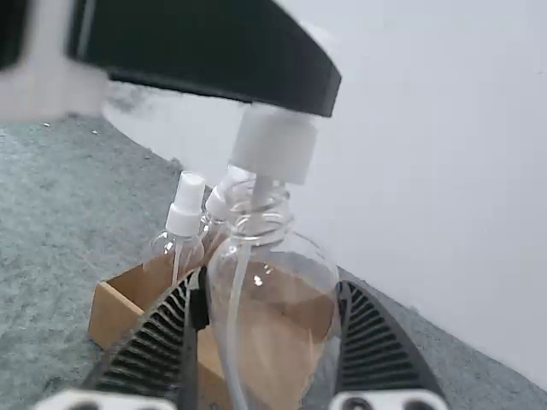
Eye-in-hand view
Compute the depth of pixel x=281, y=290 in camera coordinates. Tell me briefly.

11.1 centimeters.

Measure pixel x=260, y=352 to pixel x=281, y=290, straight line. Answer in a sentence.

My estimate is 2.1 centimeters.

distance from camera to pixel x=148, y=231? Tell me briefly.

About 44.4 centimeters from the camera.

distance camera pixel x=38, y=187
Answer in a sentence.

It's about 44.8 centimeters away.

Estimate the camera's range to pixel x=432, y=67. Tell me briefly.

Maybe 42.6 centimeters.

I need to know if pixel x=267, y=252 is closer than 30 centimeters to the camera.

Yes.

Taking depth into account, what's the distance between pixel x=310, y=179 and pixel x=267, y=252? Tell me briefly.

Roughly 41.7 centimeters.

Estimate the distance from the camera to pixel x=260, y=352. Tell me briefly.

About 11.5 centimeters.

